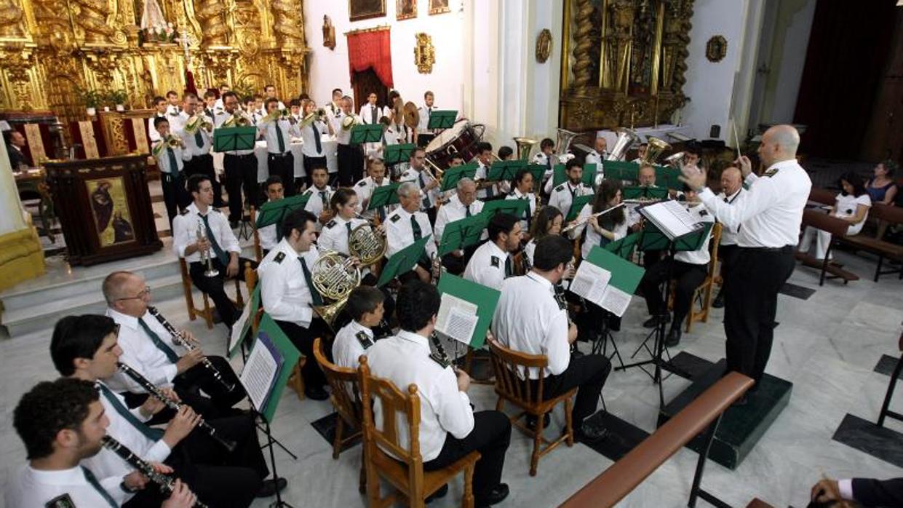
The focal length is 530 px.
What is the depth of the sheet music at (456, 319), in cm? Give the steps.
Opposite edges: (438, 312), (476, 326)
Actual size ≈ 26.9 cm
Apparent size = √((476 − 438)² + (326 − 312)²) = 40 px
Depth = focal length × actual size / apparent size = 530 × 26.9 / 40 = 356.4 cm
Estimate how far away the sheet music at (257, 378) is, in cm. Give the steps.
Opposite edges: (262, 332), (262, 413)
Actual size ≈ 42.2 cm
Apparent size = 413 − 332 = 81 px
Depth = focal length × actual size / apparent size = 530 × 42.2 / 81 = 276.1 cm
